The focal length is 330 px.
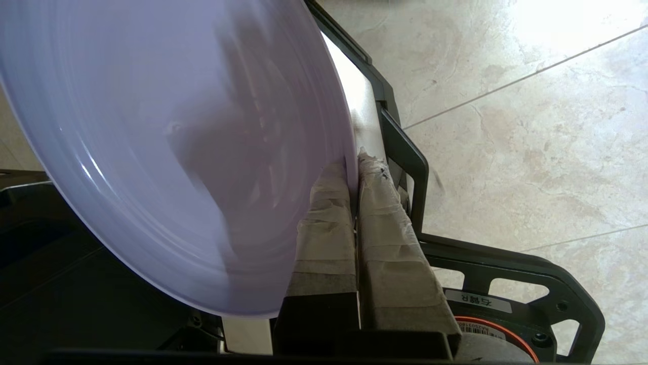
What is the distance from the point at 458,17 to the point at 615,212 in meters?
0.434

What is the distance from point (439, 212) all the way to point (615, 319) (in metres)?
0.401

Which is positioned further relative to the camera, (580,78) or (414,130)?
(414,130)

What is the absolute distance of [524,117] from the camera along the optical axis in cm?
54.8

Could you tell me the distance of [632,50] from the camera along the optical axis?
469 millimetres

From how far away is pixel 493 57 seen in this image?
0.527 metres

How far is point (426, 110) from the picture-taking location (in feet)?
1.966

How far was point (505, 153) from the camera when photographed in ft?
1.908

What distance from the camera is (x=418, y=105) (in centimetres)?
60.1

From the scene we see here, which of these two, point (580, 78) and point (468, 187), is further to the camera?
point (468, 187)

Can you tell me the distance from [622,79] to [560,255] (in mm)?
327

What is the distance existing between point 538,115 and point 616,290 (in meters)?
0.383

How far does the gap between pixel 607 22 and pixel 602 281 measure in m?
0.463

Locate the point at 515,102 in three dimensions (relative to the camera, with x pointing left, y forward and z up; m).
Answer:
(-0.317, 0.543, 0.139)

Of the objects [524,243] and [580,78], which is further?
[524,243]

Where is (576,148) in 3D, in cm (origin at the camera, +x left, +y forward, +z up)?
(-42.0, 54.2, 6.2)

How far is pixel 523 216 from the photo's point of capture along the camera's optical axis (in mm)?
615

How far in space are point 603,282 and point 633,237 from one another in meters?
0.105

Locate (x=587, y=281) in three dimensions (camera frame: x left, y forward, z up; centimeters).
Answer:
(-50.7, 62.7, -18.7)

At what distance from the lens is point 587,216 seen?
0.579 meters

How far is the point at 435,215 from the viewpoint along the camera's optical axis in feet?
2.215
